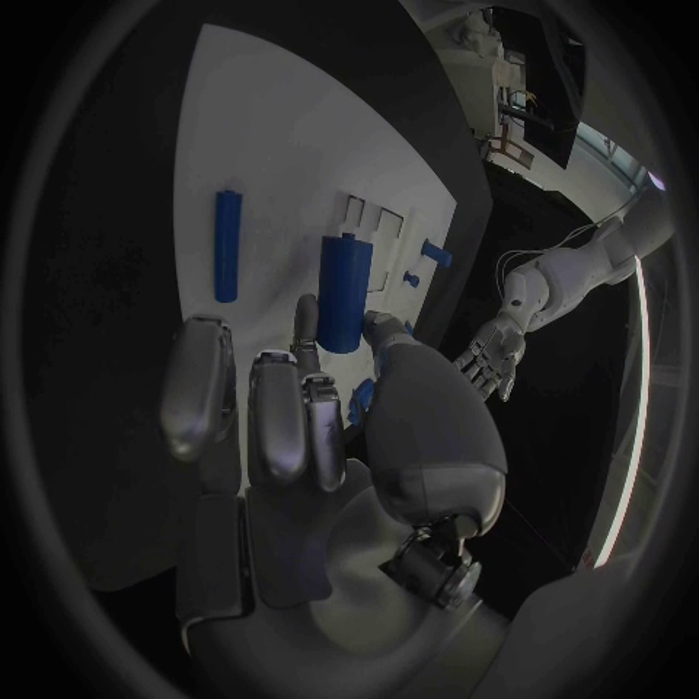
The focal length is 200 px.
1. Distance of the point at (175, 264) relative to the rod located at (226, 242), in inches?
roughly 1.4 inches
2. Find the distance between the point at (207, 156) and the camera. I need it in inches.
roughly 2.7 inches
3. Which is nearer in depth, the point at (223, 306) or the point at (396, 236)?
the point at (223, 306)
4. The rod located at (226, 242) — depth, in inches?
roughly 3.4 inches
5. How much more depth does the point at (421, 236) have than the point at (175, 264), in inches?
roughly 6.3 inches
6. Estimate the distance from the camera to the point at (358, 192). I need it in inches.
roughly 5.8 inches
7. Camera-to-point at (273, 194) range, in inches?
roughly 4.1 inches
